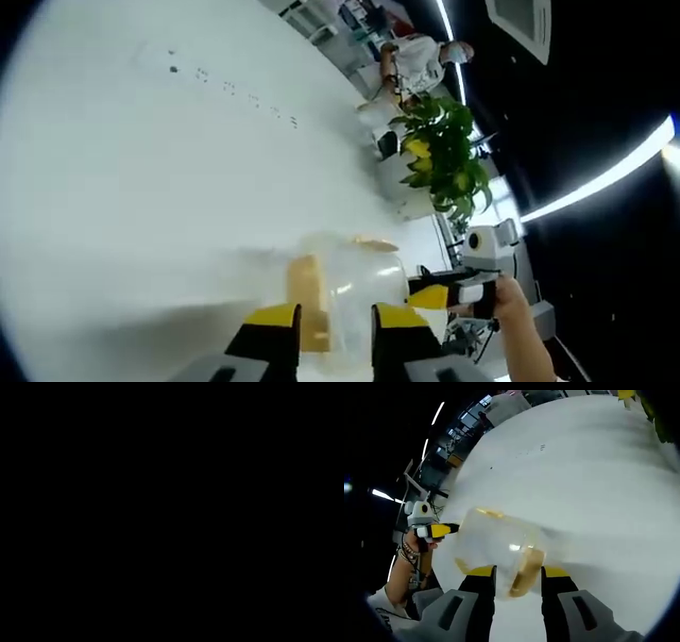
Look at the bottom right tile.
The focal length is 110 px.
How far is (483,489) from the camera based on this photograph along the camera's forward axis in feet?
1.206

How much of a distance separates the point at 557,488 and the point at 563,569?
0.145 m

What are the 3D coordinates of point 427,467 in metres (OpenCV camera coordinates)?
(-4.388, -2.531, 3.742)

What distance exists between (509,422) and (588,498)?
75.5cm

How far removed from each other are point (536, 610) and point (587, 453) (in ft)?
1.066

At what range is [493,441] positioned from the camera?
0.536 m

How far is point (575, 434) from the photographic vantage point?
0.205 metres

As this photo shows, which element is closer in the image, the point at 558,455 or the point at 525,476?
the point at 558,455

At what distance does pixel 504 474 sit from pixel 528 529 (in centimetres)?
19.9

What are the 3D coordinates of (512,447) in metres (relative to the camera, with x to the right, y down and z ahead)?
(-0.018, -0.270, 0.364)

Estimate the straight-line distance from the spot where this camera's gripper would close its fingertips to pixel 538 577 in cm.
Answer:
6.4

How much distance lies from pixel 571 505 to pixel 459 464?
5389 mm

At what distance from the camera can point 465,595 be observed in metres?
0.054

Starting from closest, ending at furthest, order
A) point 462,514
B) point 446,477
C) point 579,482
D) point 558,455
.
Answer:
1. point 579,482
2. point 558,455
3. point 462,514
4. point 446,477

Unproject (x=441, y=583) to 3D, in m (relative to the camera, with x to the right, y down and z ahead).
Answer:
(-0.368, 0.321, 0.386)

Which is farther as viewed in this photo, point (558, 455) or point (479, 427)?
point (479, 427)

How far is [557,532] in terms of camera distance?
174mm

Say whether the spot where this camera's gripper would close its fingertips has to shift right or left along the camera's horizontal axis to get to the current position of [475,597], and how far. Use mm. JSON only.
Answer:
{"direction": "left", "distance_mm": 37}

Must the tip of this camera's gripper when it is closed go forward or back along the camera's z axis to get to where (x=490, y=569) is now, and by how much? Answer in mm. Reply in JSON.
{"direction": "back", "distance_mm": 31}

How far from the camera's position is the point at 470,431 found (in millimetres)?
3352

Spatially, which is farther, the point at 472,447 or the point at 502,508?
the point at 472,447

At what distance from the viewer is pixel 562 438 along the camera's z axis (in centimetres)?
22.9

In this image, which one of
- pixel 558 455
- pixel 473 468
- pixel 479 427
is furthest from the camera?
pixel 479 427

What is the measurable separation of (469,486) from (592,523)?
0.494m

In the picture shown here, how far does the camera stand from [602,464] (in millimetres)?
148

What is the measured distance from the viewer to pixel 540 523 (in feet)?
0.651

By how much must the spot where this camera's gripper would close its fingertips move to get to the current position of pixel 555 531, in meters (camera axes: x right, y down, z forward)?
(0.054, -0.033, 0.049)
